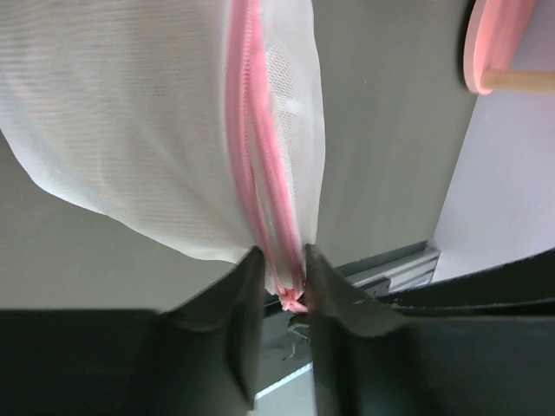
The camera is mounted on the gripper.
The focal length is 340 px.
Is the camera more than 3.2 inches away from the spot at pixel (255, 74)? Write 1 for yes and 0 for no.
1

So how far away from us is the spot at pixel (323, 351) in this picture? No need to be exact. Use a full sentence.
The spot at pixel (323, 351) sits 3 inches from the camera.

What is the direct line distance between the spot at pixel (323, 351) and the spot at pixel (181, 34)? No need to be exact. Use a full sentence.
The direct distance between the spot at pixel (323, 351) and the spot at pixel (181, 34) works out to 5 inches.

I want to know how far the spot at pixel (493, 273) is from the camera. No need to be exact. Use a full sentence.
The spot at pixel (493, 273) is at a depth of 5 inches.

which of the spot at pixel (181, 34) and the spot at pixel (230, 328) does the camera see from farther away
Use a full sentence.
Of the spot at pixel (181, 34) and the spot at pixel (230, 328), the one with the larger depth is the spot at pixel (181, 34).

